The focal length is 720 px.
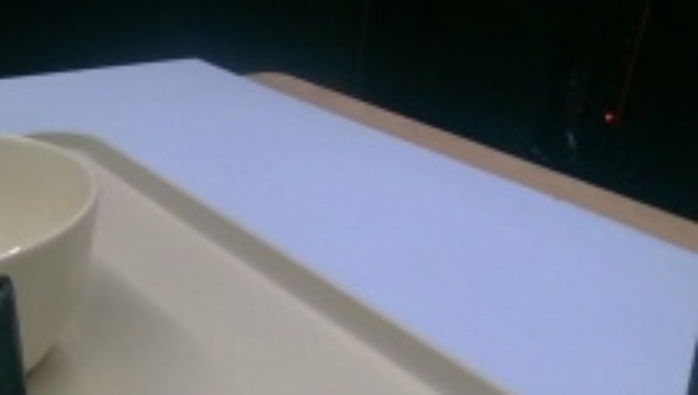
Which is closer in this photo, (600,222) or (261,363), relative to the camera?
(261,363)

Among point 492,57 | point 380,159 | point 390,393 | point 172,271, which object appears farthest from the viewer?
point 492,57

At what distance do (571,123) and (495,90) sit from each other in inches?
19.66

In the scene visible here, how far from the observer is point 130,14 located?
3.309 feet

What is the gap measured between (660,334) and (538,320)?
5.1 cm

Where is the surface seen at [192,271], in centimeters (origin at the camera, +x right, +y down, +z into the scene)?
(-7.0, 3.3, 31.3)

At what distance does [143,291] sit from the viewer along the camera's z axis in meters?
0.293

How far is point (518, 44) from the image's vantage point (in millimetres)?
1689

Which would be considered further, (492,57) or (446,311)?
(492,57)

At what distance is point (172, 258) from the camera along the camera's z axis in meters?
0.323

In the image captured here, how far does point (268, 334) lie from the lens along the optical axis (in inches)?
10.80

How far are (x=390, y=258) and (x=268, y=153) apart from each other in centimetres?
15.5

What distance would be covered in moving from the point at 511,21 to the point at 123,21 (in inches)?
37.72

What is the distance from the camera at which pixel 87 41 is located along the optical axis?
3.158 ft

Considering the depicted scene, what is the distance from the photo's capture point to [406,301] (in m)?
0.318

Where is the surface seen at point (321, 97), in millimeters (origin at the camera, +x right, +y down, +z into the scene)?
(-28, -93, 682)

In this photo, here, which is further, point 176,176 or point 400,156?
point 400,156

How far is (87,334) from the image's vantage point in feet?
0.855

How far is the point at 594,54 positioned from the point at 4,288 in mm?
2152

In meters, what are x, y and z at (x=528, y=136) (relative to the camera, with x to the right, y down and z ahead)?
(0.423, -0.142, 1.766)

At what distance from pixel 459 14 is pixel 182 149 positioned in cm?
130.6

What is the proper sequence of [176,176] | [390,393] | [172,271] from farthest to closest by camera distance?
[176,176] → [172,271] → [390,393]

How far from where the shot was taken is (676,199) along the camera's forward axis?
187.5 centimetres
